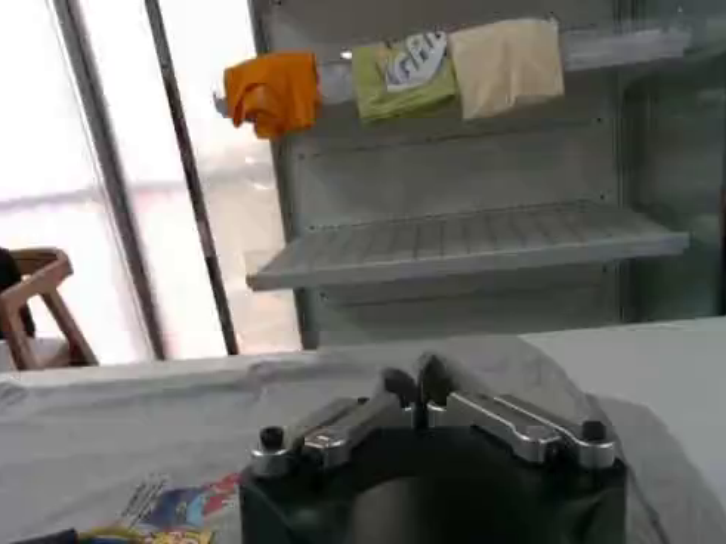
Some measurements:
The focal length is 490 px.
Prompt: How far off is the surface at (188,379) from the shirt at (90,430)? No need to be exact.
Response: 0.1 metres

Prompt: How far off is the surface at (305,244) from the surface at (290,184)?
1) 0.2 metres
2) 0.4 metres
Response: 1) 0.2 metres

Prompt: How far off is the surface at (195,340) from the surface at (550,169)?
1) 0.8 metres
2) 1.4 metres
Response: 2) 1.4 metres

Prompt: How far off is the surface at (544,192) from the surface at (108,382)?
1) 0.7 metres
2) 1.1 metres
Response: 2) 1.1 metres

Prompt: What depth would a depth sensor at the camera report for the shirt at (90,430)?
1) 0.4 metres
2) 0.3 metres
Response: 1) 0.4 metres

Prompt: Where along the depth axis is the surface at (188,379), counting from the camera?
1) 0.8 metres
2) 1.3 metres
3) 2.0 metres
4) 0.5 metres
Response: 4) 0.5 metres

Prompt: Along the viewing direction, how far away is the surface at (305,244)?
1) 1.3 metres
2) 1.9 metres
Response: 1) 1.3 metres

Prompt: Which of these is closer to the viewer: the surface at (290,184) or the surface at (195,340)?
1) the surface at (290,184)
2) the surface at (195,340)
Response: 1) the surface at (290,184)

